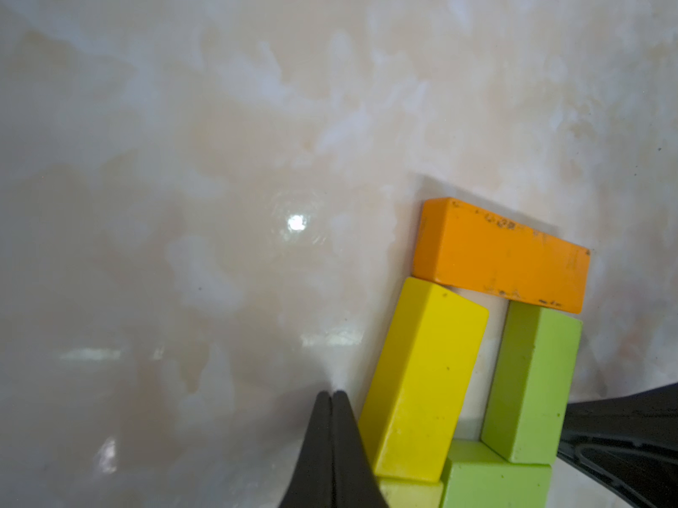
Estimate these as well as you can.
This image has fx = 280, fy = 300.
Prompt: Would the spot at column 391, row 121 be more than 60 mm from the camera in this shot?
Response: Yes

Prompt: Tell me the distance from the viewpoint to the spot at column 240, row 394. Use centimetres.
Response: 8.7 cm

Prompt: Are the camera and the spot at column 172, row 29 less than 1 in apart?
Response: No

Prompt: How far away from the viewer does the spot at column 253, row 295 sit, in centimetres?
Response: 8.7 cm

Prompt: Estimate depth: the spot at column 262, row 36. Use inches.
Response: 3.3 in

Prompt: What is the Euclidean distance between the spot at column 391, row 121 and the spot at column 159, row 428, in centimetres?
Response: 11.6 cm

